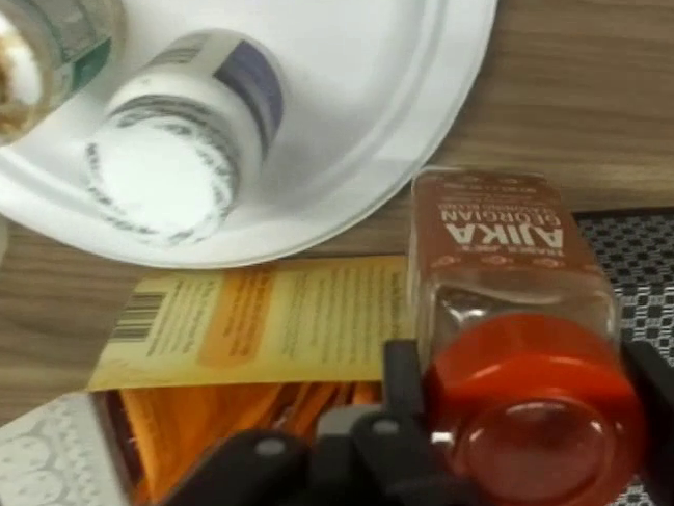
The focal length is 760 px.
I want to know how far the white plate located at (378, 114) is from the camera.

About 272 millimeters.

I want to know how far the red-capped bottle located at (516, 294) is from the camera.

About 159 millimeters.

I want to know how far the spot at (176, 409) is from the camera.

About 285 millimeters.

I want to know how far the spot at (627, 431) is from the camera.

About 140 millimeters.

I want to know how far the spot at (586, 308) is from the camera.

About 156 millimeters.

